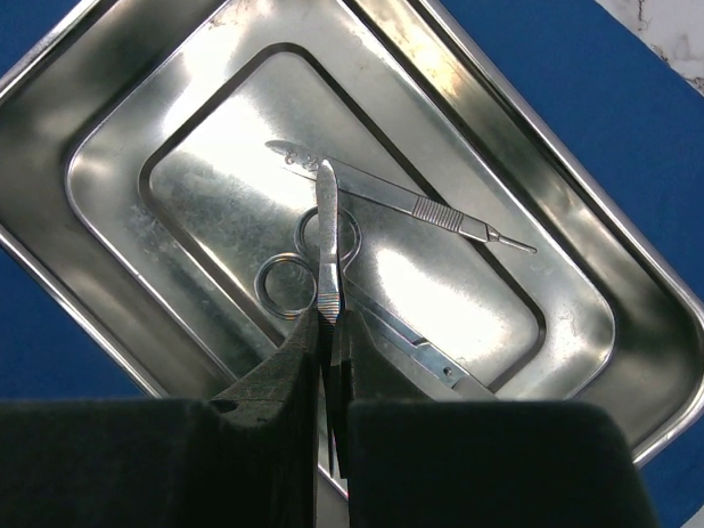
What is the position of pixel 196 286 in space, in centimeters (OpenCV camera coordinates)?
(-6.7, 1.0, 19.2)

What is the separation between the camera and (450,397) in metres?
0.194

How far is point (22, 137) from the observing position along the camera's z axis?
0.525 feet

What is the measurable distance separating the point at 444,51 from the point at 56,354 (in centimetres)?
19.9

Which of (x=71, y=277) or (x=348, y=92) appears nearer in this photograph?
(x=71, y=277)

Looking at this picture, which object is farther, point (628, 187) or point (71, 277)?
point (628, 187)

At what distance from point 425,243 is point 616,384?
3.81 inches

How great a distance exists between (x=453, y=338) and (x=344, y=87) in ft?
0.379

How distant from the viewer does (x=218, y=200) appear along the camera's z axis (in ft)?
0.621

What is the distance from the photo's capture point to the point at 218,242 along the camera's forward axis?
191 millimetres

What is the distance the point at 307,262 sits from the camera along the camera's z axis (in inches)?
7.49

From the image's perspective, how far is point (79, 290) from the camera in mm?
156

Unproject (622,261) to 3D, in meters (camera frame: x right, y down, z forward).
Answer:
(0.097, -0.001, 0.159)

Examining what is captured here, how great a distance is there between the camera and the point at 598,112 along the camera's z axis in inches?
7.30

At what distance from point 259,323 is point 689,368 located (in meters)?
0.165

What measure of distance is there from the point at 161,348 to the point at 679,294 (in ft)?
0.611

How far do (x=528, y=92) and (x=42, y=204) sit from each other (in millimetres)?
200

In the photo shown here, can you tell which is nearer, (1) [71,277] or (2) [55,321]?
(1) [71,277]

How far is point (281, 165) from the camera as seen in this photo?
0.188m

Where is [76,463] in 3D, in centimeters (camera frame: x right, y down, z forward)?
(-1.9, 1.4, 3.1)

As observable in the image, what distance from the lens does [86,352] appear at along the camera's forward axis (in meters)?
0.192
